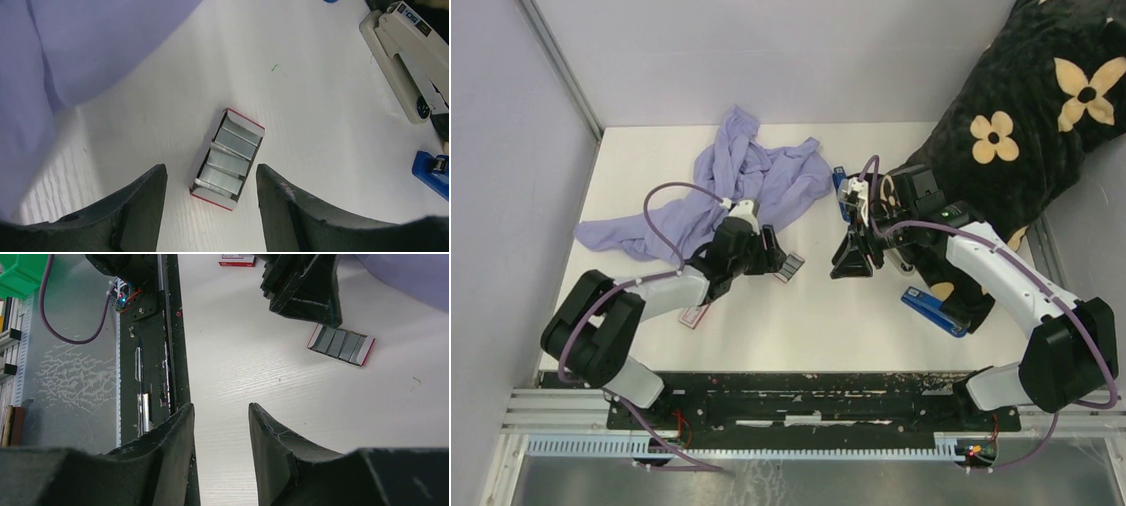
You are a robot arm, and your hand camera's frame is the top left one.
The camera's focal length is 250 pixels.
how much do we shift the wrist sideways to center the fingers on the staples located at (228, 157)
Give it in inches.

0.5 inches right

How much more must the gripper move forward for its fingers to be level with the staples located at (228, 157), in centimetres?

3.5 centimetres

